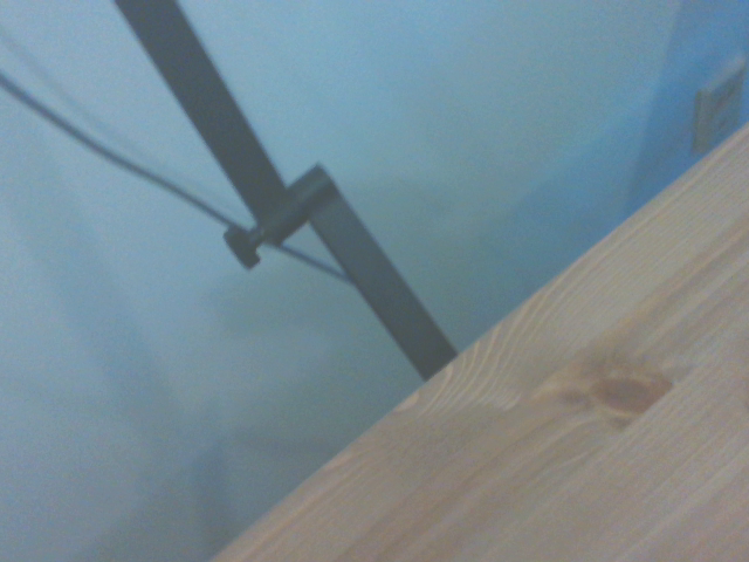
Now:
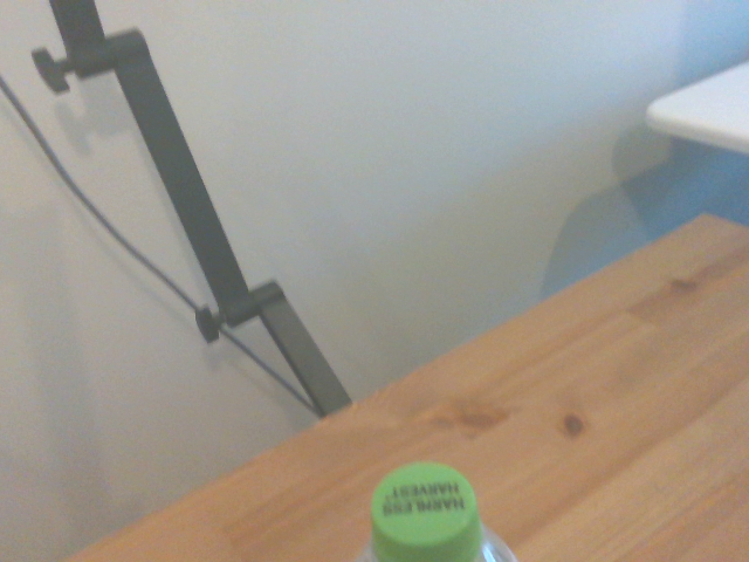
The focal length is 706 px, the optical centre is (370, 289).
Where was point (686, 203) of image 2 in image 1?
out of view
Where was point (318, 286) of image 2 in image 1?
[380, 124]
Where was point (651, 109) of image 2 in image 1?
out of view
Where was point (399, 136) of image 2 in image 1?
out of view
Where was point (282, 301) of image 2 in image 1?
[335, 197]
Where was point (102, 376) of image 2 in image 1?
[134, 279]
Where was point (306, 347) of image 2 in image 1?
[375, 261]
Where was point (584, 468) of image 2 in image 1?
out of view
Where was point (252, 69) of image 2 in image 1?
out of view
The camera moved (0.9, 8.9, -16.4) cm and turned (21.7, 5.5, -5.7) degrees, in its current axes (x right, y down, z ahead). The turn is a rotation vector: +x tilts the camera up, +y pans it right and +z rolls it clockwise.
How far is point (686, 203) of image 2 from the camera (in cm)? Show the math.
Same point in image 1: out of view, so can't triangulate
Depth ~ 108.3 cm
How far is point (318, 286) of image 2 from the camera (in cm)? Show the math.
Same point in image 1: (380, 124)
Lens distortion: small
Corrected for the turn = (380, 124) rotated by (-21.7, -5.5, 5.7) degrees = (315, 393)
Shift in y = 393 - 286 = 107 px
Pixels from centre = 393 - 289 = 104 px
Depth = (focal length * move down - pixels from centre * move ahead) / shift = (706 * 8.9 - 104 * (-16.4)) / 107 = (6283.4 - (-1705.6)) / 107 = 7989 / 107 = 74.7 cm
